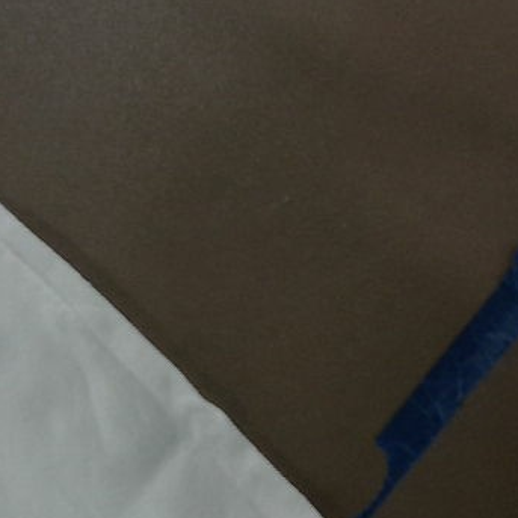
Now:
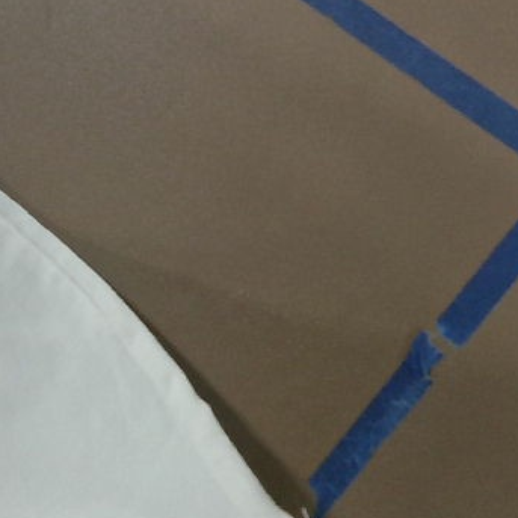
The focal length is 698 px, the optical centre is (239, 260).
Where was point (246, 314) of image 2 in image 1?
[294, 227]
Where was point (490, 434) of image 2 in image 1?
out of view
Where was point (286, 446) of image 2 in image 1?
[345, 394]
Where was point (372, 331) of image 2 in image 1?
[458, 244]
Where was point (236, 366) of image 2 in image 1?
[280, 292]
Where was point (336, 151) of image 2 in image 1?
[409, 18]
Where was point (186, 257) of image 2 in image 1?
[216, 157]
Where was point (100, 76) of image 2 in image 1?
out of view
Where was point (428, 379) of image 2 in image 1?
out of view
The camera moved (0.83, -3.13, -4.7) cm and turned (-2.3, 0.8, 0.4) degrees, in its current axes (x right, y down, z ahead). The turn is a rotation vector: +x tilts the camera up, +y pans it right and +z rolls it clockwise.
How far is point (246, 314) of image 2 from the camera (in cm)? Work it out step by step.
Same point in image 1: (294, 227)
Lens distortion: small
With the camera's turn undone = (294, 227) rotated by (2.3, -0.8, -0.4) degrees = (284, 199)
Shift in y = 199 - 314 = -115 px
Pixels from centre = 199 - 260 = -61 px
Depth = (focal length * move down - pixels from centre * move ahead) / shift = (698 * (-3.13) - (-61) * (-4.7)) / (-115) = (-2184.74 - 286.7) / (-115) = -2471.44 / (-115) = 21.5 cm
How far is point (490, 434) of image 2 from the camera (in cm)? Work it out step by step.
Same point in image 1: out of view, so can't triangulate
Depth: about 19.9 cm
